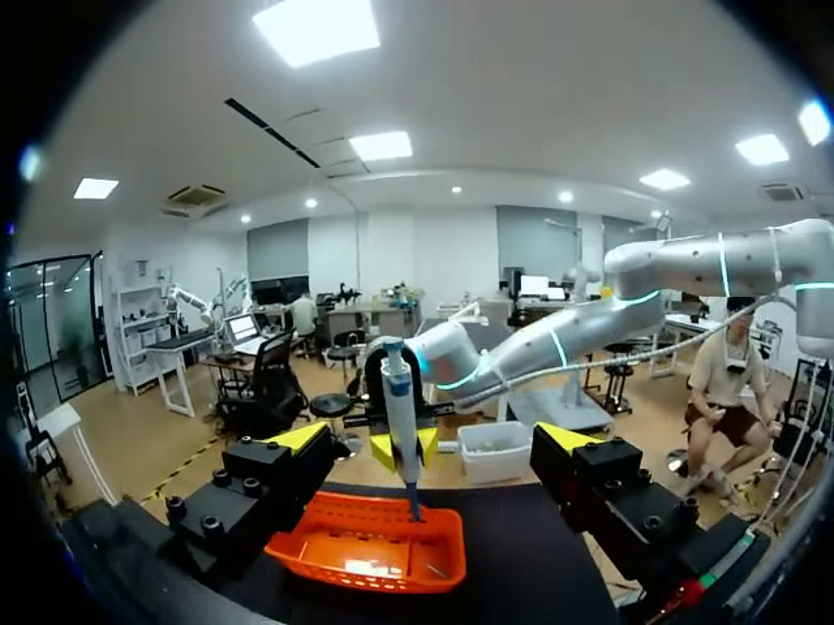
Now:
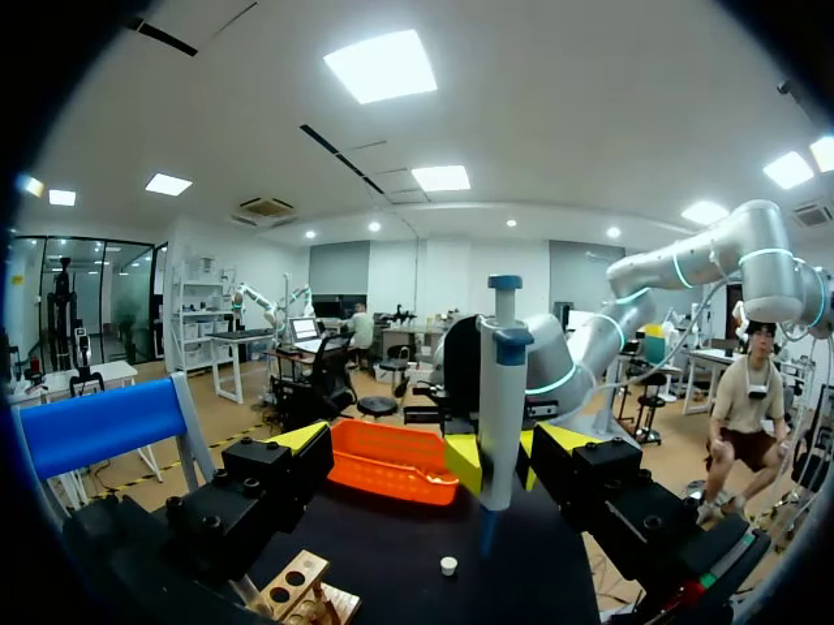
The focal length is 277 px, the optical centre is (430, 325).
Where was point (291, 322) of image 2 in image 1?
[227, 322]
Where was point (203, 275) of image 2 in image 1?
[140, 279]
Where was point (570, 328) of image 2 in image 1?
[521, 296]
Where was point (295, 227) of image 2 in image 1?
[228, 212]
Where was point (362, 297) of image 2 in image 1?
[304, 278]
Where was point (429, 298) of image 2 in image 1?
[373, 274]
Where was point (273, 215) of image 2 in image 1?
[205, 203]
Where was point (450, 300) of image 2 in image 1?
[395, 273]
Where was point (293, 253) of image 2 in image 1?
[230, 240]
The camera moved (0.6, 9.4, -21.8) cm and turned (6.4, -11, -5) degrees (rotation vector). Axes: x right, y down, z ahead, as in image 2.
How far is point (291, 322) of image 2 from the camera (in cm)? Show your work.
Same point in image 1: (227, 322)
Lens distortion: too large to triangulate
Depth: about 212.2 cm
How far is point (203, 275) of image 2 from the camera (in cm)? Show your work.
Same point in image 1: (140, 279)
Lens distortion: too large to triangulate
Depth: about 334.1 cm
